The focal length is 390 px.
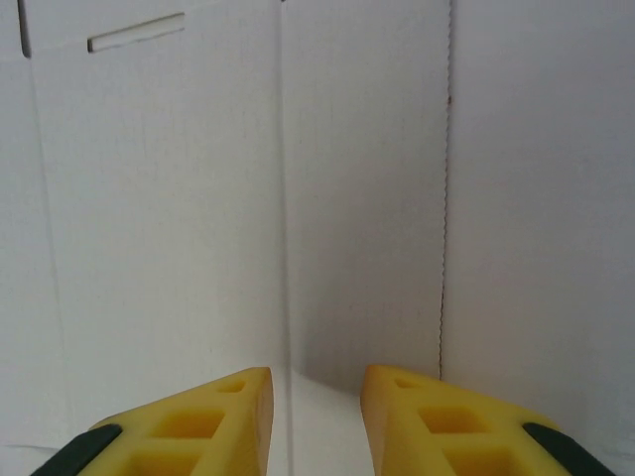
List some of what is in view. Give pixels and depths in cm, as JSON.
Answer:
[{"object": "paper box", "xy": [189, 218], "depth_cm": 10.3}]

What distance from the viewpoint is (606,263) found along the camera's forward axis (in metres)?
0.069

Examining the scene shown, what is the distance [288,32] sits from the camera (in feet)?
0.282

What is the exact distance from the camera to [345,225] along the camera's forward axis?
87 mm

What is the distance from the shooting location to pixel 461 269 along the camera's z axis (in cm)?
7.8

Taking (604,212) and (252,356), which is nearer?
(604,212)

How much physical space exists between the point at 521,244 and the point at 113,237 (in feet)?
0.353

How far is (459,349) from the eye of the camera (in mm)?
81

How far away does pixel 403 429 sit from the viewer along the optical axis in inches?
2.52

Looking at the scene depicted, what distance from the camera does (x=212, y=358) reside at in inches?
4.20

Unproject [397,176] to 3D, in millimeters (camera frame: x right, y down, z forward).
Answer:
(16, -13, 80)

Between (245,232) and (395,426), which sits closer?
(395,426)

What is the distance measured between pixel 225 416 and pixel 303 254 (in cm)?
3.9

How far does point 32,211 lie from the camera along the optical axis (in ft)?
0.417

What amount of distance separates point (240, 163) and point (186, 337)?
52mm

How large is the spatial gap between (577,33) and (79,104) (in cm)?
12.5

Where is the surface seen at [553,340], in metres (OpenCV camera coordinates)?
(0.044, 0.020, 0.073)

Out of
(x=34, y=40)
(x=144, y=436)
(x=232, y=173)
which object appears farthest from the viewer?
(x=34, y=40)
